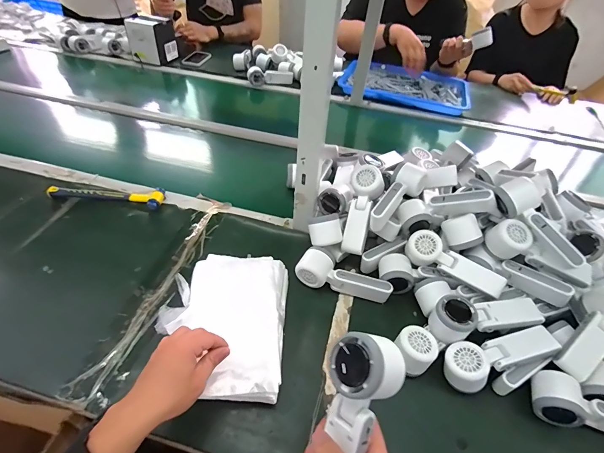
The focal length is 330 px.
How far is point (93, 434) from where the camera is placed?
333 millimetres

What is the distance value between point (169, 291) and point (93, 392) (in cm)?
17.4

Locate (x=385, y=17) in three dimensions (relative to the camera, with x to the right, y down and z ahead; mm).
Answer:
(373, -932, 1480)

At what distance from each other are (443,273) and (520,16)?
1492 mm

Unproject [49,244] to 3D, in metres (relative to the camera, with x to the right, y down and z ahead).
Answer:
(-0.496, 0.036, 0.653)

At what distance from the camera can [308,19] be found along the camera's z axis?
429 mm

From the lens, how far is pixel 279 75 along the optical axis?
1.239 meters

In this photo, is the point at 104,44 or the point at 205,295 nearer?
the point at 205,295

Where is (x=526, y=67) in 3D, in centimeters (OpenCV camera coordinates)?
(105.4, -74.7, 156.2)

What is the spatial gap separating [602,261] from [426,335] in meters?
0.343

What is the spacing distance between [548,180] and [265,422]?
0.690 m

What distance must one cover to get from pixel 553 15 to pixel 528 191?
4.505ft

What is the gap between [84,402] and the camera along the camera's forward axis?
0.452m

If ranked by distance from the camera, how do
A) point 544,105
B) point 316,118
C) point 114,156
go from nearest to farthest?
point 316,118 < point 544,105 < point 114,156

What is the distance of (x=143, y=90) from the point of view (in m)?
1.499

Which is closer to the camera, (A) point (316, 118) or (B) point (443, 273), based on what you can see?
(A) point (316, 118)

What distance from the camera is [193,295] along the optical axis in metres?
0.526

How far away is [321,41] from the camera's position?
0.443 metres

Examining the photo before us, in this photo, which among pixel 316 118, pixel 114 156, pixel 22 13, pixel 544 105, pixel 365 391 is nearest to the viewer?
pixel 365 391

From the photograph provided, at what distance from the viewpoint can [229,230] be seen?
68.0 cm

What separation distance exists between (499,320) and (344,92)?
97.8 centimetres

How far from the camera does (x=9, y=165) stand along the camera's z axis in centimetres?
80.0

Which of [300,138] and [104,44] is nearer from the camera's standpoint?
[300,138]
